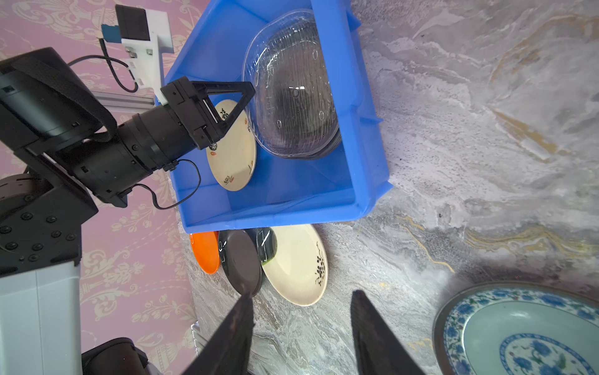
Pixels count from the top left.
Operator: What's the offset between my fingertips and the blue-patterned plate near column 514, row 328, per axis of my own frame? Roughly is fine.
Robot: right 7 in, down 4 in and forward 2 in
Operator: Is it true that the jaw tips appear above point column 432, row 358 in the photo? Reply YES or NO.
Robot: YES
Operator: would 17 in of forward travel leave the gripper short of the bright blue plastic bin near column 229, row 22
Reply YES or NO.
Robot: NO
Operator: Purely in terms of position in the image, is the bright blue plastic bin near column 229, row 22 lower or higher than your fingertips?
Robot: higher
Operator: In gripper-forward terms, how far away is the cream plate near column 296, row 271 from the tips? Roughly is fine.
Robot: about 8 in
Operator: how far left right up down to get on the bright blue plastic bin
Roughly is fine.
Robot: left 3 in and up 5 in
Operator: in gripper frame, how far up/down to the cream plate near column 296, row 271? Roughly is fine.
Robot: down 8 in
